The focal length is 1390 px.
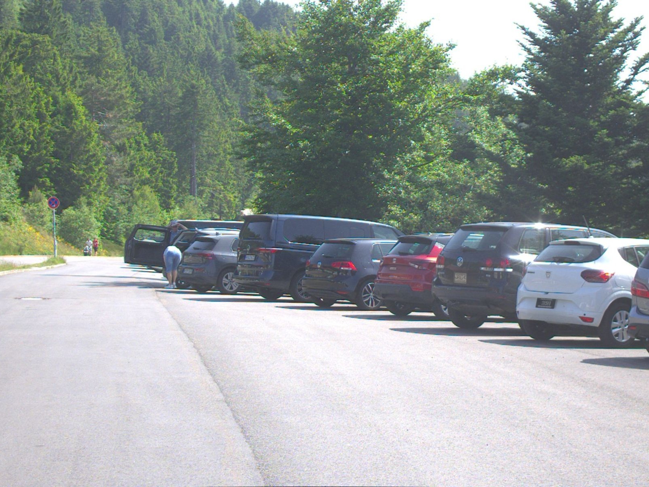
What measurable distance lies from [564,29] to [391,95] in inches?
267

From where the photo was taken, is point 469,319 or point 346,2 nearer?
point 469,319

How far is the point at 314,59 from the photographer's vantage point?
41.6 metres

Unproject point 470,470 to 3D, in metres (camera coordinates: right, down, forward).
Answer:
(0.91, 1.40, 8.65)

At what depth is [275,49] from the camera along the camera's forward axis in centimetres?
4982

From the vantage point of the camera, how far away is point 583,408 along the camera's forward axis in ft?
38.8

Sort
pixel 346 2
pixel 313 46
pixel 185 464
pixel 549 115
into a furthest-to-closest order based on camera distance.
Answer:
pixel 313 46 → pixel 346 2 → pixel 549 115 → pixel 185 464

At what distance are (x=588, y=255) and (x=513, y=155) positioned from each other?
562 inches

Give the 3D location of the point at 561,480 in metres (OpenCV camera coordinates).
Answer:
(1.43, 1.43, 8.44)

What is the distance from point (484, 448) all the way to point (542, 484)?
1.28 meters

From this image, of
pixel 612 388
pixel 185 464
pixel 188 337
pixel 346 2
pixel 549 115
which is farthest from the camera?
pixel 346 2

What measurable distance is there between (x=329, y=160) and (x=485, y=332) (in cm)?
1928

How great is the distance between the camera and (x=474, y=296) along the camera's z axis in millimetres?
20930

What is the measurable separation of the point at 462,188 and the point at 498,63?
409 cm

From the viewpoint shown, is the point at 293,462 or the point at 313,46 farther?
the point at 313,46

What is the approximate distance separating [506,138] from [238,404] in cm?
2583

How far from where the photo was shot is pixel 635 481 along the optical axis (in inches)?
333

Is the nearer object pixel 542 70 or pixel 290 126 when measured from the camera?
pixel 542 70

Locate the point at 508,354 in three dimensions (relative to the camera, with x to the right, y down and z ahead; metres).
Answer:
(2.21, 1.34, 16.81)

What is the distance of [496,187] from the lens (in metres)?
37.0

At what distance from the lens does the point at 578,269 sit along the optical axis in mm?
18793

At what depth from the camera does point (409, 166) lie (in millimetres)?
39506

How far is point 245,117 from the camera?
51.5 m
